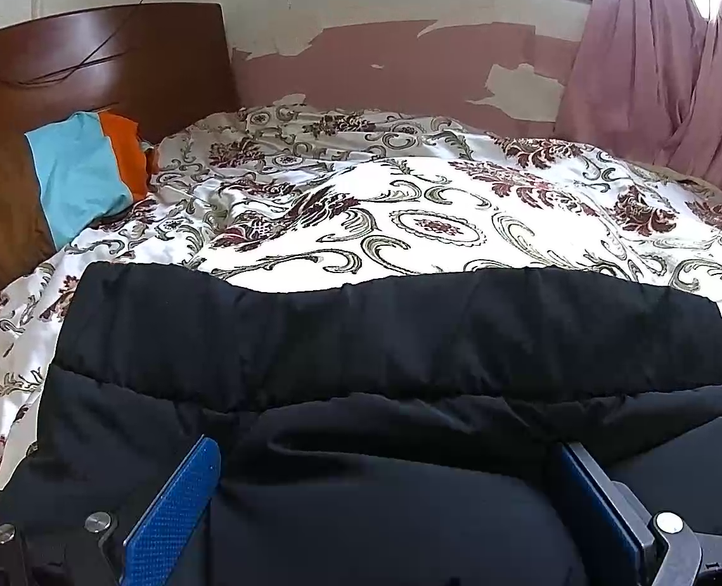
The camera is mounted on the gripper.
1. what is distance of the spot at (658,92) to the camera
70.3 centimetres
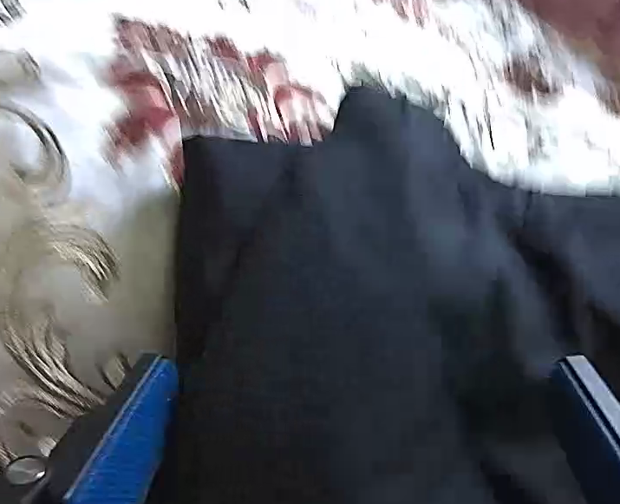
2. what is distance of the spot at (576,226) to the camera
22.1 centimetres
